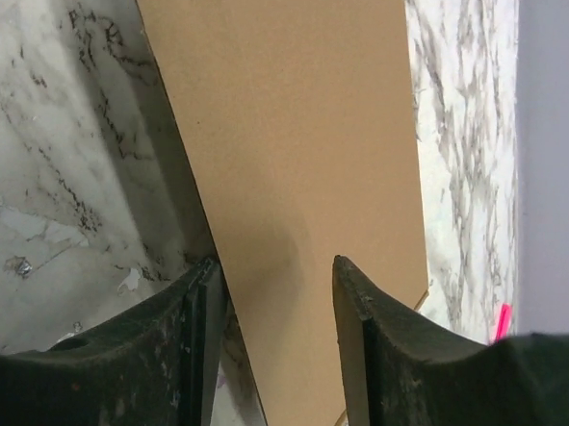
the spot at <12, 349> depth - 12.6 centimeters
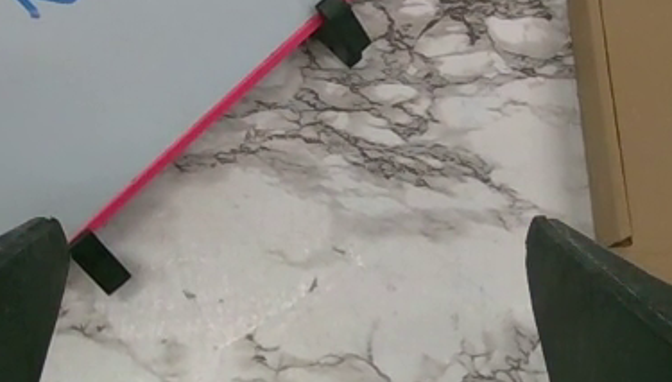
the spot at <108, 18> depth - 30.3 centimeters
